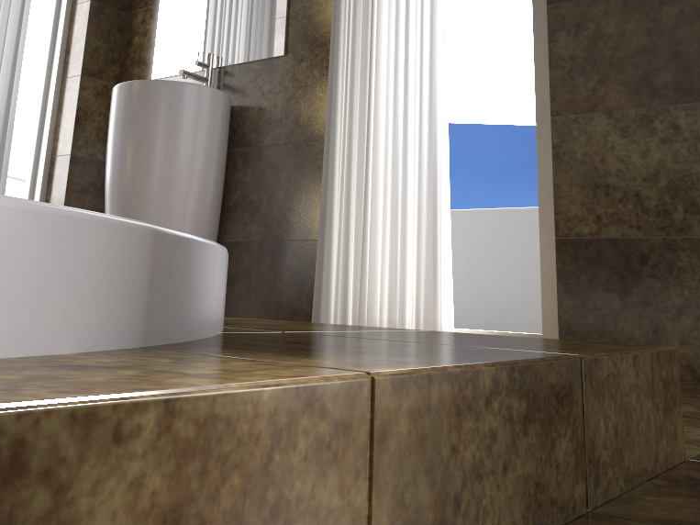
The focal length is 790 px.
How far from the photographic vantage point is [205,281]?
2.35ft

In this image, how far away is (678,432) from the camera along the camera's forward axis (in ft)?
3.24

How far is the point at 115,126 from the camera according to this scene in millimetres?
2854

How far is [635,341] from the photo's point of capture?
2.22 metres

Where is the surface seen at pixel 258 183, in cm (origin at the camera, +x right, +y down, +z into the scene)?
(-35, -30, 302)

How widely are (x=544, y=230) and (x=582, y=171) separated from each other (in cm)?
25

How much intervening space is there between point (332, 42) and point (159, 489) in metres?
2.61

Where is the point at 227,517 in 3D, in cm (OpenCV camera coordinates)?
(-5, 11, 37)

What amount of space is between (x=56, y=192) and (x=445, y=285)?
5.98ft

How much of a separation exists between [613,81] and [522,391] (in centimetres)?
185

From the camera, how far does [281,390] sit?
401 mm

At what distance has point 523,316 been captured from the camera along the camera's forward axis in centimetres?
514

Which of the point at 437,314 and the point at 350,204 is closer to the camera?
the point at 437,314

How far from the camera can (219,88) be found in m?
3.18

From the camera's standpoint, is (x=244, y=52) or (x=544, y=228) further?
(x=244, y=52)

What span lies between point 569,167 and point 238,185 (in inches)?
51.4

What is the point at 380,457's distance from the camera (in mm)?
473

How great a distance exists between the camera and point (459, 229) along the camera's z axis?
5412 mm

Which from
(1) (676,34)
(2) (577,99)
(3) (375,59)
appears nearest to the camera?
(1) (676,34)

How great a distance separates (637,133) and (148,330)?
1933 millimetres

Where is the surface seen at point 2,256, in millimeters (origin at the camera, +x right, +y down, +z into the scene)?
(-190, -3, 438)

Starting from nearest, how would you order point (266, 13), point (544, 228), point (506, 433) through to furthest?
1. point (506, 433)
2. point (544, 228)
3. point (266, 13)
